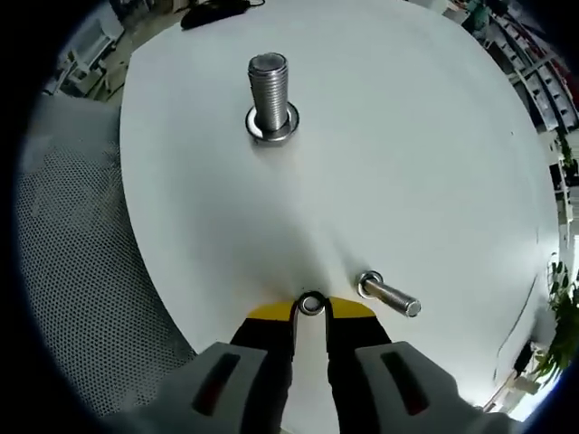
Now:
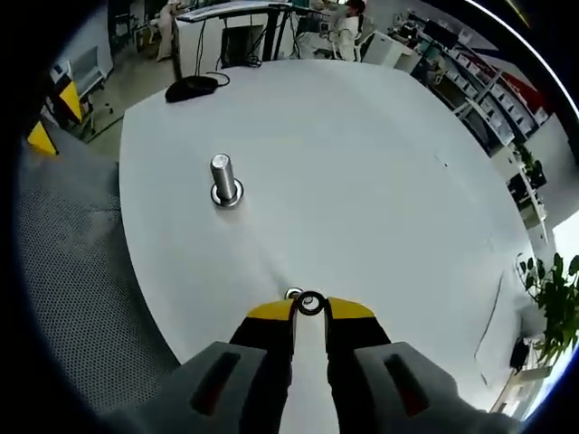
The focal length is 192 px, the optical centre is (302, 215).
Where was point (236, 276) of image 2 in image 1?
[283, 248]
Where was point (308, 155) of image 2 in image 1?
[380, 84]
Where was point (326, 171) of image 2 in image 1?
[404, 108]
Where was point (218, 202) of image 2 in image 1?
[258, 136]
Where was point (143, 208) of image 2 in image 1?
[147, 154]
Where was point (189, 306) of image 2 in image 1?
[213, 291]
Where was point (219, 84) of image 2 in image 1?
[251, 4]
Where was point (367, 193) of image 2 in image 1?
[449, 146]
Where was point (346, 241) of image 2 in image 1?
[429, 206]
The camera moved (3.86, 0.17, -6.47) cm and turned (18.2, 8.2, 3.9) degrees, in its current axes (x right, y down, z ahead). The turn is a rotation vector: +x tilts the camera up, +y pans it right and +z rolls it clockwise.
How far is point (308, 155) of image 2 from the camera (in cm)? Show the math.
Same point in image 1: (380, 84)
Lens distortion: too large to triangulate
Depth: about 25.7 cm
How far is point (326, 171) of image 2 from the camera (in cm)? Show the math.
Same point in image 1: (404, 108)
Lens distortion: too large to triangulate
Depth: about 25.2 cm
